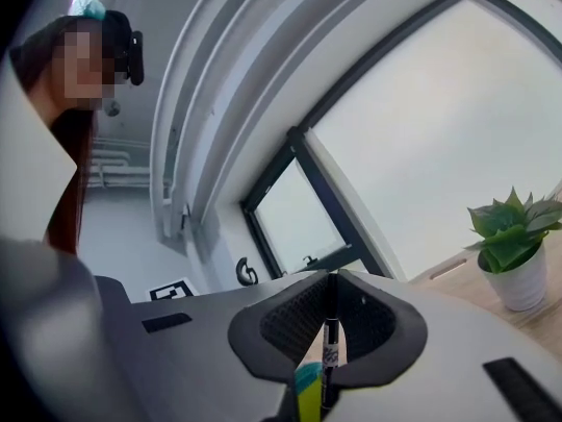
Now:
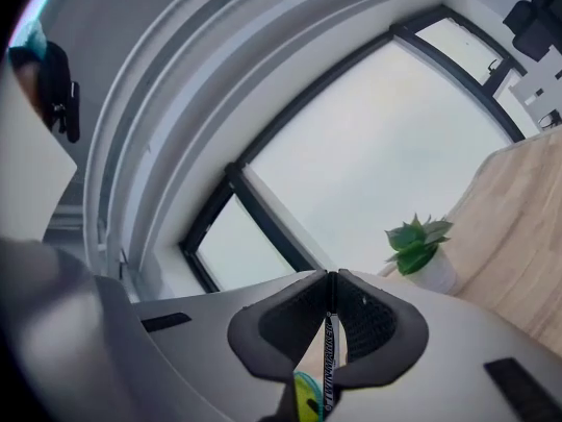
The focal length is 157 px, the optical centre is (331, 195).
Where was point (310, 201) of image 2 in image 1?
[373, 172]
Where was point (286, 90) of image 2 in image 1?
[350, 49]
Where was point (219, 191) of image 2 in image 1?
[280, 154]
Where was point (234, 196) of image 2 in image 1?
[295, 160]
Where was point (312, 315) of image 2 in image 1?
on the gripper
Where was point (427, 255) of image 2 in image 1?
[531, 248]
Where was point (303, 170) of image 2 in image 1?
[368, 137]
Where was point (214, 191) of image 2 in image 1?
[276, 153]
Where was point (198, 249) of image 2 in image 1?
[256, 208]
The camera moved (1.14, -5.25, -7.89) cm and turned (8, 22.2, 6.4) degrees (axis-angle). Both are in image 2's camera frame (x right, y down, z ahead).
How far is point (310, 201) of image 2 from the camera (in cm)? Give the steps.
Match in image 1: (373, 172)
Lens distortion: small
With the camera's turn undone = (373, 172) rotated by (-8, -22.2, -6.4) degrees = (310, 194)
Parallax in y = 194 − 201 = -7 px, too small to triangulate
Estimated depth ≈ 97.8 cm
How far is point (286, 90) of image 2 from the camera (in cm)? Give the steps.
Match in image 1: (350, 49)
Lens distortion: too large to triangulate
Estimated depth ≈ 84.9 cm
